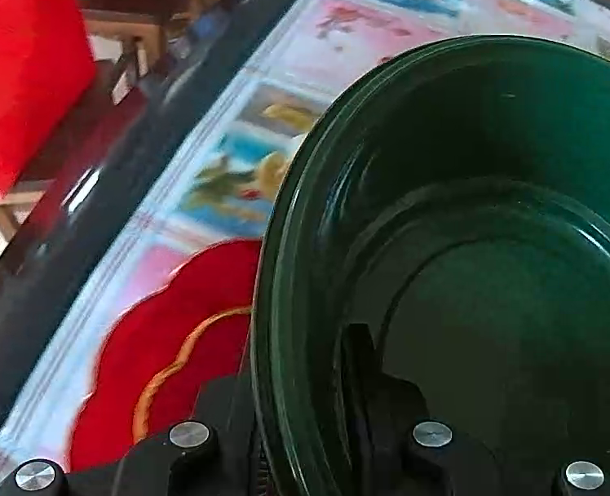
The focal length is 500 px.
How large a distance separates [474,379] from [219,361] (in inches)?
4.04

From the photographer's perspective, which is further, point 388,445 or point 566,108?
point 566,108

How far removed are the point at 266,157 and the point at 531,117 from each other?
0.599ft

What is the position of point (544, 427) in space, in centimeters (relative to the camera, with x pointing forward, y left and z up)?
(13.8, -7.5, -5.7)

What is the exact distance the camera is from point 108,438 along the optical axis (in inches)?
6.51

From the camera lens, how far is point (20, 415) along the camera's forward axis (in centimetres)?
19.4

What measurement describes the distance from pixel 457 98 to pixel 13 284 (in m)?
0.22

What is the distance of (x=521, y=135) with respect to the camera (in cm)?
14.9

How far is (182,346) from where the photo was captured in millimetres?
196

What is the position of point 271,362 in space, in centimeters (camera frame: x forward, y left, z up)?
(8.1, 0.6, -1.9)

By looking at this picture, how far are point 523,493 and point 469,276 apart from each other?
0.295 ft

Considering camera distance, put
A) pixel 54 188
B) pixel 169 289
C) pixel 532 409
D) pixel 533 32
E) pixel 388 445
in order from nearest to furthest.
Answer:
pixel 388 445 → pixel 532 409 → pixel 169 289 → pixel 54 188 → pixel 533 32

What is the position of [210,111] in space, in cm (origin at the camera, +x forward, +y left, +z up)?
(31.4, 6.1, 8.8)

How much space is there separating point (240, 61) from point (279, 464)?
1.061ft

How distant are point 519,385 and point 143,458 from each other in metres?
0.12

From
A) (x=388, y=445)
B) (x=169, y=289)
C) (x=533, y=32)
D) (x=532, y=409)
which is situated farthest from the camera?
(x=533, y=32)

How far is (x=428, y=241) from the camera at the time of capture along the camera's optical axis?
155mm

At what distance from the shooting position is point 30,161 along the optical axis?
1.907 feet

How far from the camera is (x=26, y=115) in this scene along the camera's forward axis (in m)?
0.53

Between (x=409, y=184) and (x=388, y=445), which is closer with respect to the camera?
(x=388, y=445)

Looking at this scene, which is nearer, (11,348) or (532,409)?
(532,409)

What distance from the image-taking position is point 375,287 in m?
0.15

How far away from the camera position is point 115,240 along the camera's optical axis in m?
0.25
